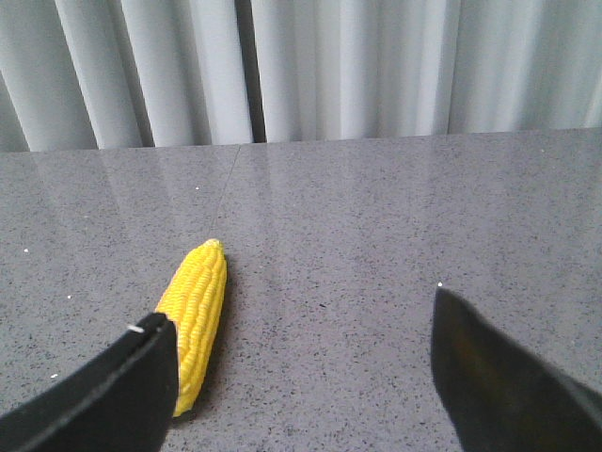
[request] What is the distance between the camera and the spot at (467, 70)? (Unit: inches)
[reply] ~26.2 inches
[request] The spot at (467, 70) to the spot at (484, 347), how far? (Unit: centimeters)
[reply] ~65.5 centimeters
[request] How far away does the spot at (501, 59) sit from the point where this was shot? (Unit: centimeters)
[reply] ~65.1 centimeters
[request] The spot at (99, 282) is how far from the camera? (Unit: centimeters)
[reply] ~44.5 centimeters
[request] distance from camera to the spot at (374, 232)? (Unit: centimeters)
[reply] ~49.1 centimeters
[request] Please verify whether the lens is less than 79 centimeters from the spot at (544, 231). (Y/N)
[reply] Y
